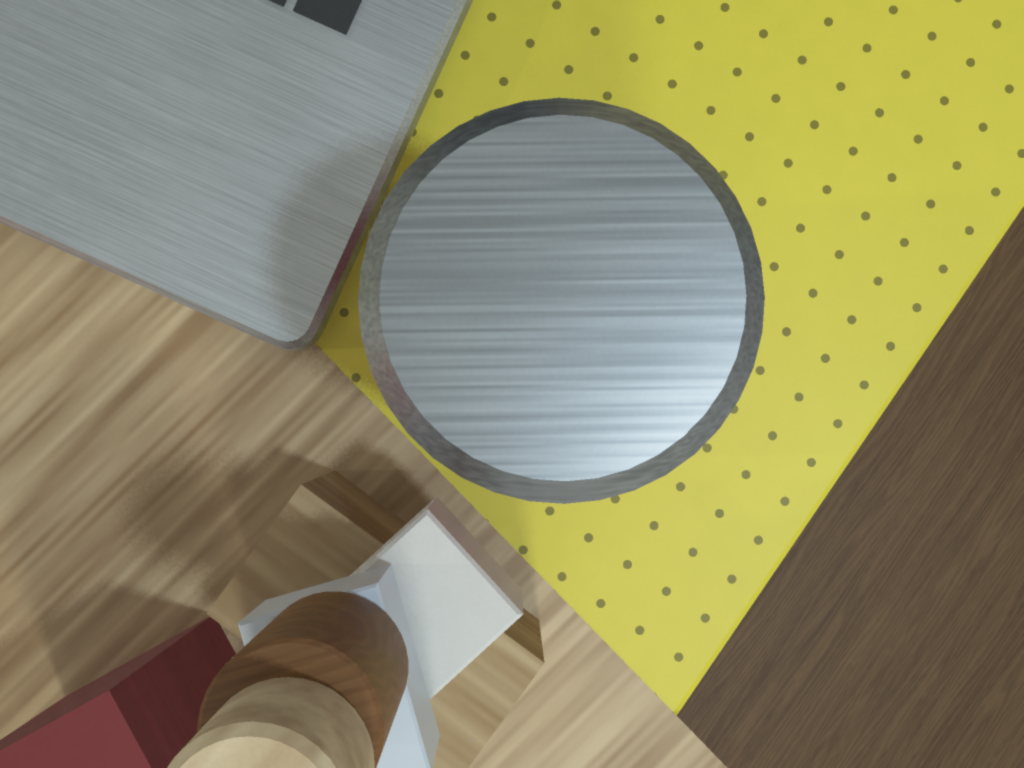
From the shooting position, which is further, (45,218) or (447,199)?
(45,218)

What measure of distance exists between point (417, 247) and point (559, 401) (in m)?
0.033

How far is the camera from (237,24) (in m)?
0.259

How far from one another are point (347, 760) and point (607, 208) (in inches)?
3.52

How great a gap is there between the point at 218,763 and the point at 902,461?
37.47 inches

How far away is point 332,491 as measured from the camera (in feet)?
0.791

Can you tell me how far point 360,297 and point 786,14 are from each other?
0.184 metres

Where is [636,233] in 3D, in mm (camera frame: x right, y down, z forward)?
(20, -24, 148)

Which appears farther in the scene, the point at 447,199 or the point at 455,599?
the point at 455,599

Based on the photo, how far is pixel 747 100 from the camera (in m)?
0.271

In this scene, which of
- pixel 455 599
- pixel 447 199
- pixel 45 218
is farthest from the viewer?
pixel 45 218

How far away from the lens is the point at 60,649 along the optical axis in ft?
0.879

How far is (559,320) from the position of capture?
0.484 feet

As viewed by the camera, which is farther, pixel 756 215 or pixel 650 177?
pixel 756 215

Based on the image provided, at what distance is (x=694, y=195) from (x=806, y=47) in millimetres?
151

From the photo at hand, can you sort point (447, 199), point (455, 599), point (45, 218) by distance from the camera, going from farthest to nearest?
1. point (45, 218)
2. point (455, 599)
3. point (447, 199)

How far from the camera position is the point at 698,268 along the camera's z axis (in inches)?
5.82

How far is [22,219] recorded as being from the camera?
0.258 metres

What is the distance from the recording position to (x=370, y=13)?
259mm

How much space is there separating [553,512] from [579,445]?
0.409ft

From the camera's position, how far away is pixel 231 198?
25.8 cm

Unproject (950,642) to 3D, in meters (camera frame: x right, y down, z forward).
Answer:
(0.450, 0.265, 0.960)

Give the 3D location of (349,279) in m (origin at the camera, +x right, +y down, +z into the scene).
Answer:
(-0.047, -0.030, 0.270)
